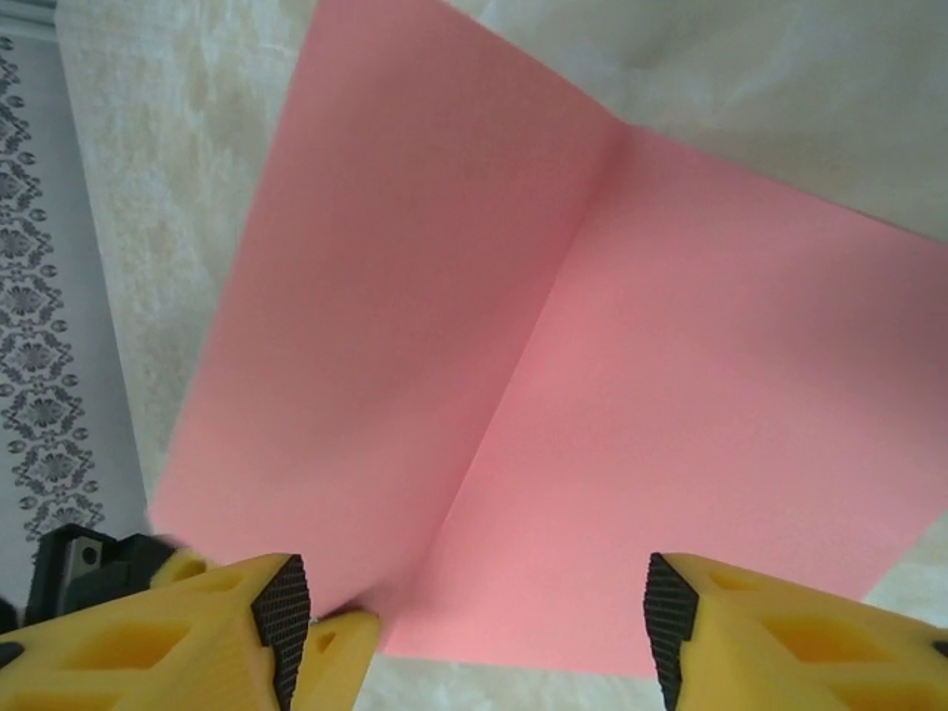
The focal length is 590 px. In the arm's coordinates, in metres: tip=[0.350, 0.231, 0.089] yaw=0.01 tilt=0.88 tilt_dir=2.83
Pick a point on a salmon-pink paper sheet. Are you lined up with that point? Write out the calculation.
Salmon-pink paper sheet: at (531, 347)
Where the gripper would land if lowered vertically: (709, 463)
Offset right in the image ≈ -0.056 m
Offset up in the image ≈ 0.023 m
Image right, in the arm's axes = (cos(yaw), sin(yaw)) = (cos(0.01), sin(0.01)) = (1.000, 0.010)
Image up, in the arm's axes = (-sin(yaw), cos(yaw)) = (-0.010, 1.000)
Move = offset right * image right + offset up * image up = -0.056 * (1.000, 0.010) + 0.023 * (-0.010, 1.000) = (-0.056, 0.022) m
Target = tip + move = (0.350, 0.231) + (-0.056, 0.022) = (0.294, 0.253) m
Length of the move = sqrt((-0.056)^2 + 0.022^2) = 0.060 m
Lined up (within 0.02 m)? 0.060 >= 0.02, so no
